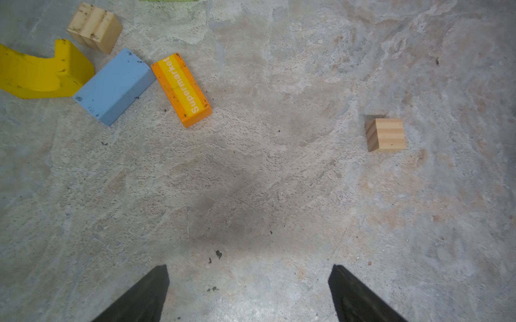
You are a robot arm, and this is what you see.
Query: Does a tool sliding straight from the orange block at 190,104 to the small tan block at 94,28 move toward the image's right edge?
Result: no
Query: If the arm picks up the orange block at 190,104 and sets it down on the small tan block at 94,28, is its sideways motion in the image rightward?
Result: no
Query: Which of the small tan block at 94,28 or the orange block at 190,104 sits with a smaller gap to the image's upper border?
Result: the small tan block
